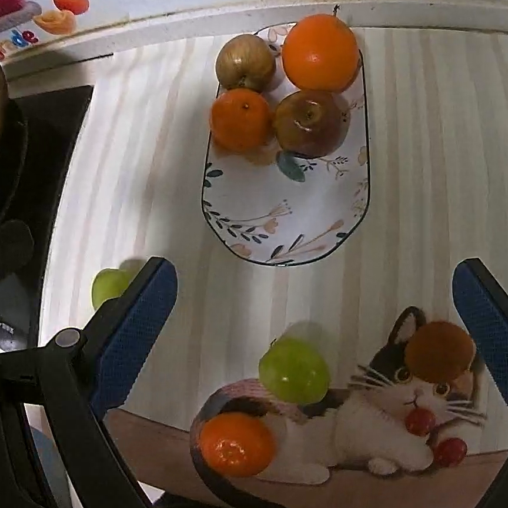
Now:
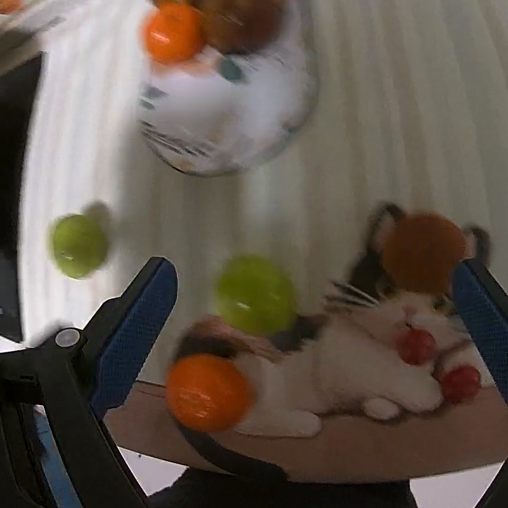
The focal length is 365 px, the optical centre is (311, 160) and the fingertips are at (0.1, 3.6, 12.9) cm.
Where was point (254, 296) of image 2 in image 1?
[295, 372]
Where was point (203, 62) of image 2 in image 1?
[266, 153]
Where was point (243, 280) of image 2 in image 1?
[287, 358]
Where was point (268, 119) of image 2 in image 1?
[321, 222]
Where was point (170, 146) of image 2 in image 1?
[226, 227]
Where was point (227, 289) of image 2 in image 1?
[272, 364]
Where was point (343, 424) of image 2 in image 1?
[348, 476]
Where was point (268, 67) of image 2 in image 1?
[327, 174]
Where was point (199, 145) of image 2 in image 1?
[253, 232]
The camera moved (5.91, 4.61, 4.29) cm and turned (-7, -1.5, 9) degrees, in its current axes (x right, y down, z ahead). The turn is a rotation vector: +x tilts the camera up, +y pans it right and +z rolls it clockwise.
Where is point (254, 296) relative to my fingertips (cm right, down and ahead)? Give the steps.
Match in image 1: (295, 372)
Lens distortion: too large to triangulate
Depth ≈ 22.6 cm
Right of the camera ≈ -3.8 cm
Down from the camera ≈ 8.9 cm
From the fingertips = (right, down, depth) - fingertips = (-3.8, 8.9, 22.6) - (0.1, 3.6, 12.9) = (-3.9, 5.3, 9.7) cm
Between the fingers? no
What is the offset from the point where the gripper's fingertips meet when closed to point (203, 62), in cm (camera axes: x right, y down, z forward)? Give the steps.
Match in image 1: (266, 153)
Lens distortion: too large to triangulate
Depth ≈ 33.2 cm
Right of the camera ≈ -10.4 cm
Down from the camera ≈ -9.5 cm
From the fingertips = (right, down, depth) - fingertips = (-10.4, -9.5, 33.2) - (0.1, 3.6, 12.9) = (-10.5, -13.1, 20.3) cm
Between the fingers? no
